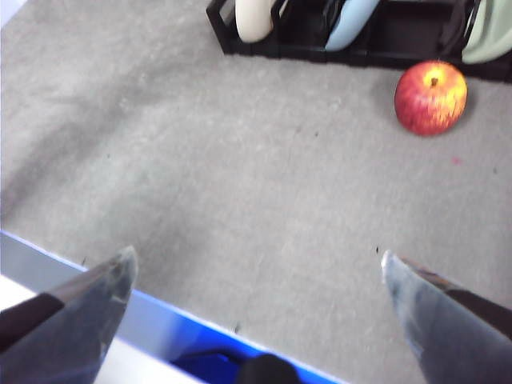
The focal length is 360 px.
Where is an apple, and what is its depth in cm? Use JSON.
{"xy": [430, 94], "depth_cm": 36.2}
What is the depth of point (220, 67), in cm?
55.2
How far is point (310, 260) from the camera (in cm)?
37.7
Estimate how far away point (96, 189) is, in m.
0.497
